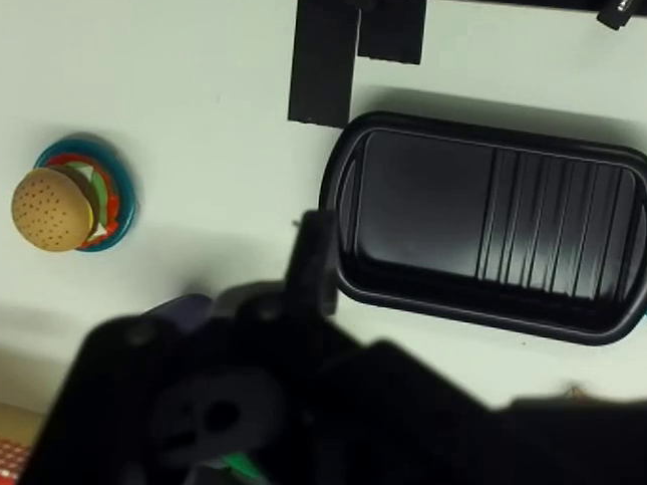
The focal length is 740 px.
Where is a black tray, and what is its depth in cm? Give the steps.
Location: (505, 223)
Opposite edges: (479, 324), (508, 130)
Apparent size = √((508 - 479)² + (324 - 130)²) = 196 px
Real size ≈ 15.2 cm
Distance from the camera = focal length · real size / apparent size = 740 · 15.2 / 196 = 57.4 cm
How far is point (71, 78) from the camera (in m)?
0.628
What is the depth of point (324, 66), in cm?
58.4
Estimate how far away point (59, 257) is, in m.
0.666
